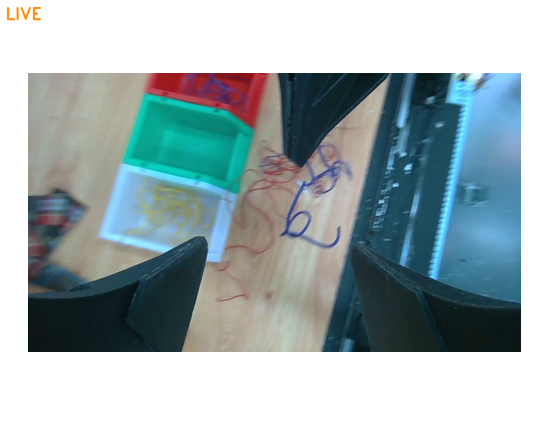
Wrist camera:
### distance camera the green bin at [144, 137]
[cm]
41.7

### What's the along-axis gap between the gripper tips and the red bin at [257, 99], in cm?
37.1

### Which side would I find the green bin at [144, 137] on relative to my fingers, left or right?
left

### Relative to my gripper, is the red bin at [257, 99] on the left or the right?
left

